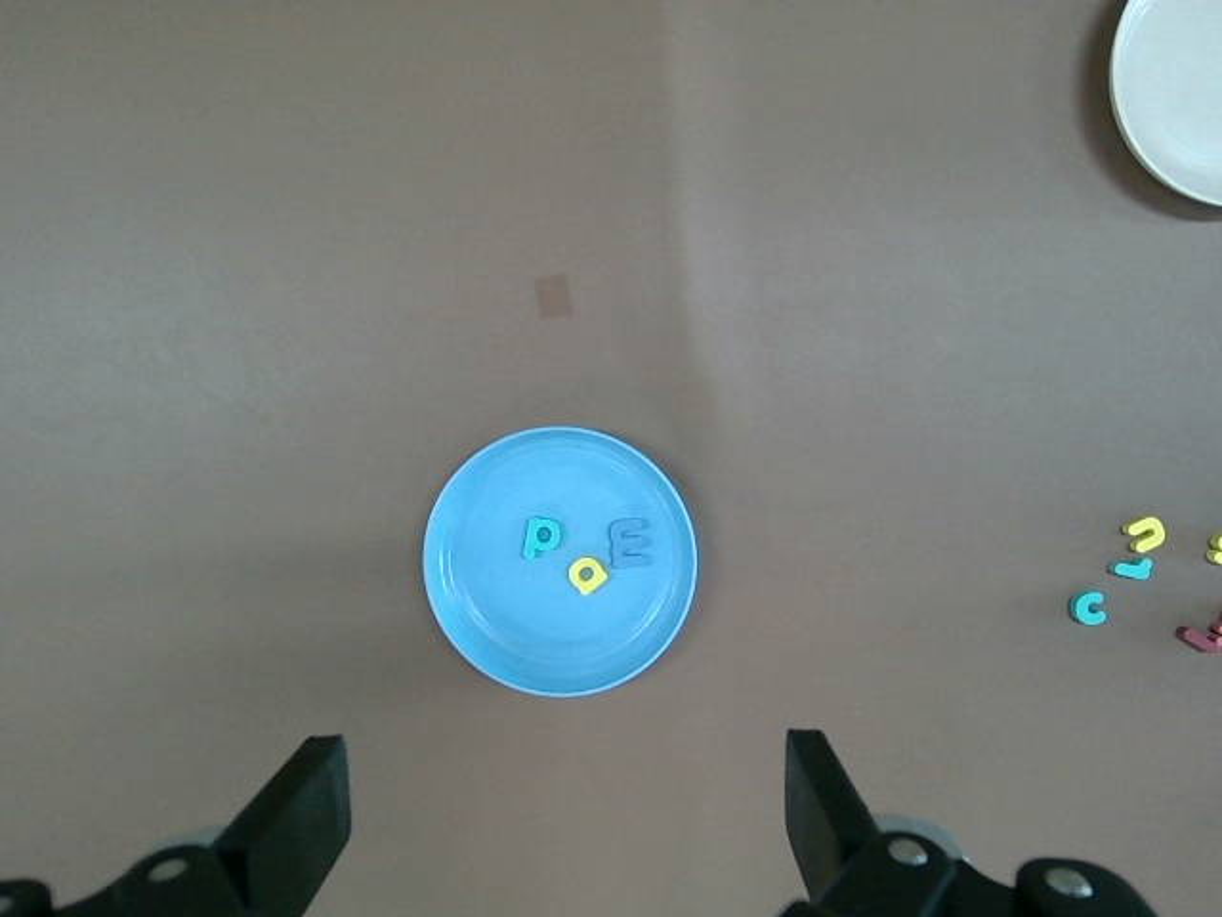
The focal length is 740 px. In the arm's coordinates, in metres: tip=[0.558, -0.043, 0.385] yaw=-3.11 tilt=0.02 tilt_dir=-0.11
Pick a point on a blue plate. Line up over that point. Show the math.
Blue plate: pixel (558, 535)
Going straight down, the gripper lands at: (616, 506)
Gap right in the image ≈ -0.043 m
Gap up in the image ≈ -0.021 m
Image right, in the arm's axes = (cos(yaw), sin(yaw)) = (cos(-3.11), sin(-3.11)) = (-1.000, -0.032)
Image up, in the arm's axes = (-sin(yaw), cos(yaw)) = (0.032, -1.000)
Move = gap right × image right + gap up × image up = -0.043 × (-1.000, -0.032) + (-0.021) × (0.032, -1.000) = (0.042, 0.022) m
Target = tip + move = (0.558, -0.043) + (0.042, 0.022) = (0.600, -0.021) m
Distance to move = √(0.042² + 0.022²) = 0.047 m
Already lined up (within 0.02 m)? 0.047 ≥ 0.02, so no
